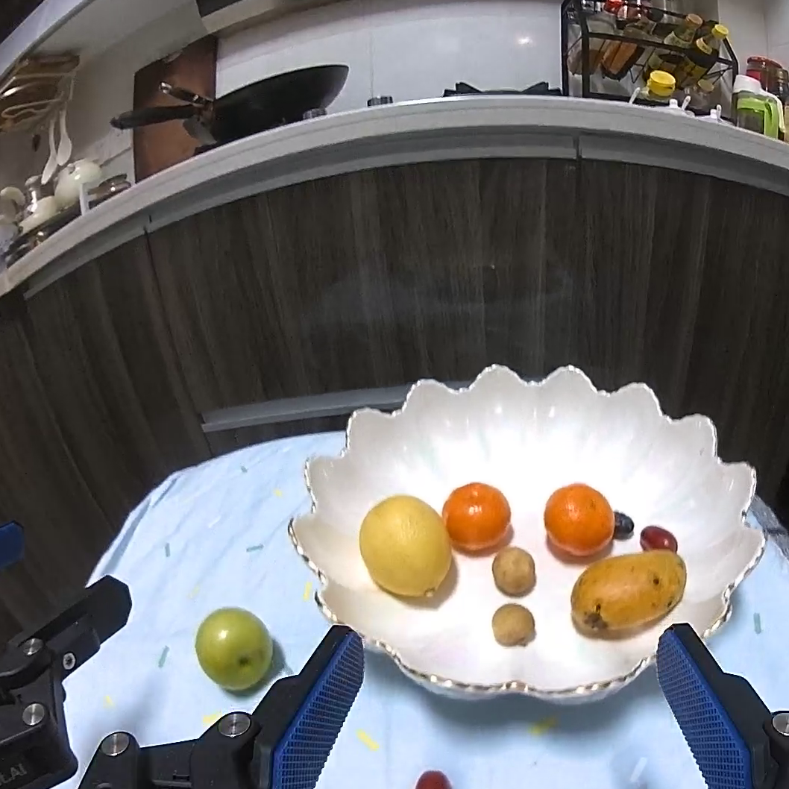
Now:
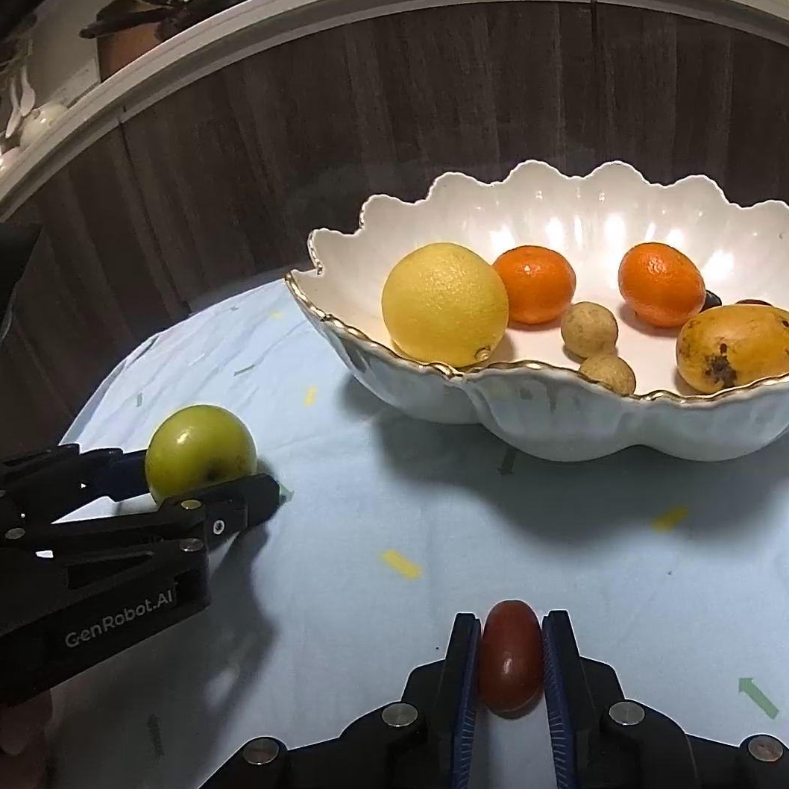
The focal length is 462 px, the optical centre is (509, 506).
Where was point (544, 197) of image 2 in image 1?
[502, 412]
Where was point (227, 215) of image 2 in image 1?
[239, 345]
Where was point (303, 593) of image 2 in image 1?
hidden
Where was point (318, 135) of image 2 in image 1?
[322, 283]
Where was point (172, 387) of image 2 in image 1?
[196, 546]
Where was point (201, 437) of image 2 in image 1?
[235, 636]
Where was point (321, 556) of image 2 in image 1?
hidden
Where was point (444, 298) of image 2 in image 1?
[402, 556]
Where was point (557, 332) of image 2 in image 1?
[493, 559]
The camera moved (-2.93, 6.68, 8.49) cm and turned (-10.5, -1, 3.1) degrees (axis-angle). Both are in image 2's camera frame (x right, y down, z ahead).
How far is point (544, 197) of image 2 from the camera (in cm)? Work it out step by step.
In image 1: (502, 412)
Lens distortion: too large to triangulate
Depth by eye ~ 27.3 cm
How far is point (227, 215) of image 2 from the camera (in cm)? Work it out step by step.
In image 1: (239, 345)
Lens distortion: too large to triangulate
Depth by eye ~ 41.9 cm
